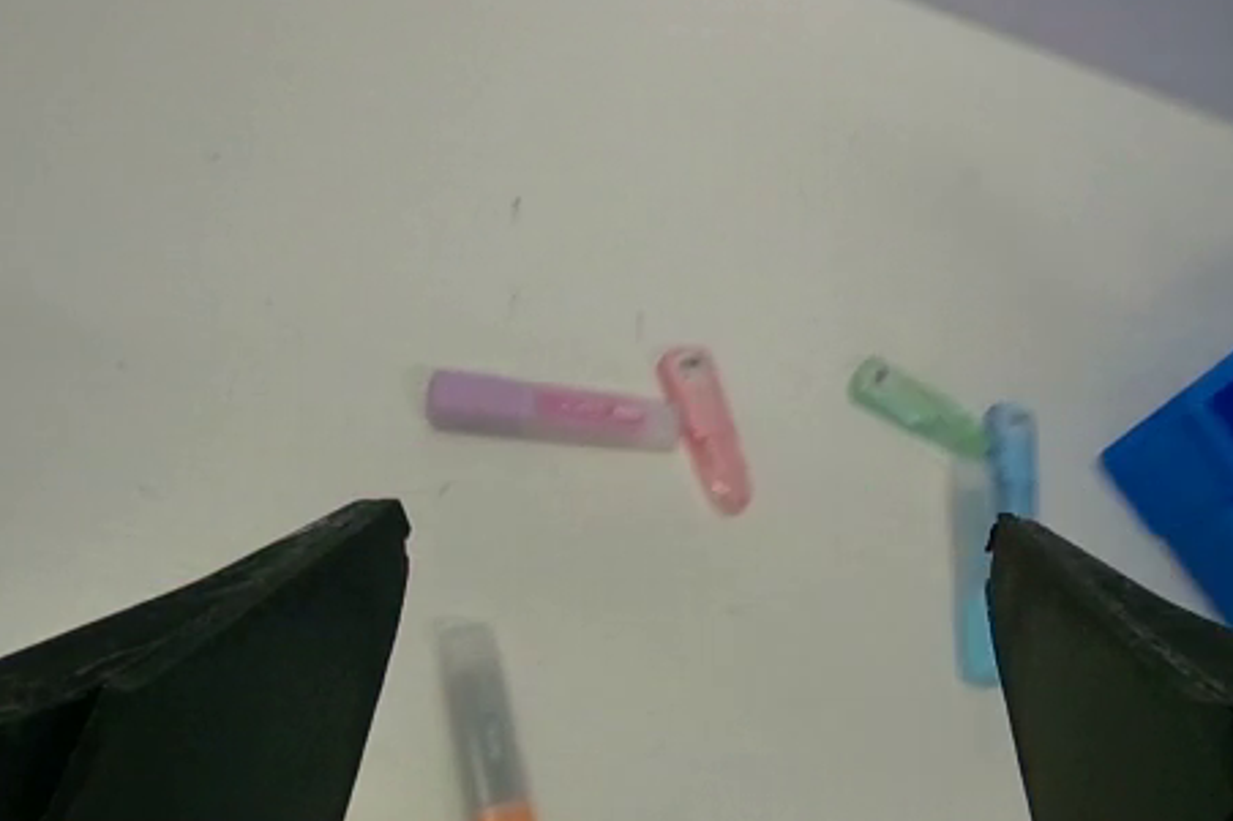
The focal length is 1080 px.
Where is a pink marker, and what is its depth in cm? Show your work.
Position in the image: (465, 402)
Opposite edges: (426, 397), (679, 423)
Size in the image = sqrt((679 - 426)**2 + (423 - 397)**2) = 254 px
True size ~ 11.8 cm
Depth = focal length * true size / size in the image = 1080 * 11.8 / 254 = 50.2 cm
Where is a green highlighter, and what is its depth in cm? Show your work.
Position in the image: (887, 391)
Opposite edges: (854, 374), (984, 442)
Size in the image = sqrt((984 - 854)**2 + (442 - 374)**2) = 147 px
True size ~ 8.3 cm
Depth = focal length * true size / size in the image = 1080 * 8.3 / 147 = 61.0 cm
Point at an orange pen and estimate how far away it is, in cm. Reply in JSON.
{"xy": [495, 784], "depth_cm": 41.4}
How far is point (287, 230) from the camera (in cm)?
49.4
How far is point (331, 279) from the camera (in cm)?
49.2
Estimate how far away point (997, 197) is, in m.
0.68
